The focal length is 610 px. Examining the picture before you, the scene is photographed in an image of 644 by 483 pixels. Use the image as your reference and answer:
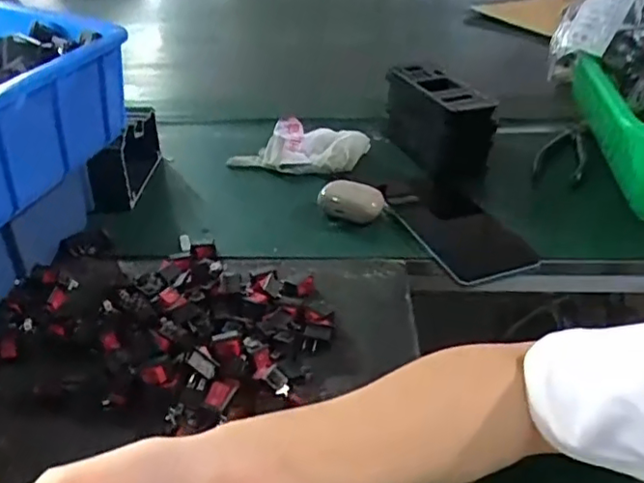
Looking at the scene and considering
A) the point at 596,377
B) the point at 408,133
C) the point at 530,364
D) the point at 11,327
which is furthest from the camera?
the point at 408,133

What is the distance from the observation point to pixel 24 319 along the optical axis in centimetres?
42.8

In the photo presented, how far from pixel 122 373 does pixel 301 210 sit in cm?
25.6

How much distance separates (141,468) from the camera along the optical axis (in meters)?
0.218

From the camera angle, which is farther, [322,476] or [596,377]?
[596,377]

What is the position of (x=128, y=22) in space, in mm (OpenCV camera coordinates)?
(-463, -524, 1442)

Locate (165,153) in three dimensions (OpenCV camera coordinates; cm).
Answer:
(-17.1, -9.7, 66.2)

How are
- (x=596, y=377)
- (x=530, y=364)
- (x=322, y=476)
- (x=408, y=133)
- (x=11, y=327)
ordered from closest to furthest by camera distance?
(x=322, y=476), (x=596, y=377), (x=530, y=364), (x=11, y=327), (x=408, y=133)

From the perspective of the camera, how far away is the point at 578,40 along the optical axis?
2.085 feet

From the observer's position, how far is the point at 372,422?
0.297m

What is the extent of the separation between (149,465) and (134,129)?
16.57 inches

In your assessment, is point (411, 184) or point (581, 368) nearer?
point (581, 368)

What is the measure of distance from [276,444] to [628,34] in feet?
1.794

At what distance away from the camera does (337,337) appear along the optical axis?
1.411 ft

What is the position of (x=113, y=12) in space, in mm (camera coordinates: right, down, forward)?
(-489, -538, 1408)

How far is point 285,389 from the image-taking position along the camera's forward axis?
0.381 metres

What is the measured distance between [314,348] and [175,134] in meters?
0.373

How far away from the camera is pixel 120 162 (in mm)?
546

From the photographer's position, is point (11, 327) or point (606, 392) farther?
point (11, 327)

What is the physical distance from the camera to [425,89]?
63.7 centimetres

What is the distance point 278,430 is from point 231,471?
0.114 feet

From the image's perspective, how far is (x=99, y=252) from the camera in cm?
52.2

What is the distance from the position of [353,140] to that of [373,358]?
11.80 inches
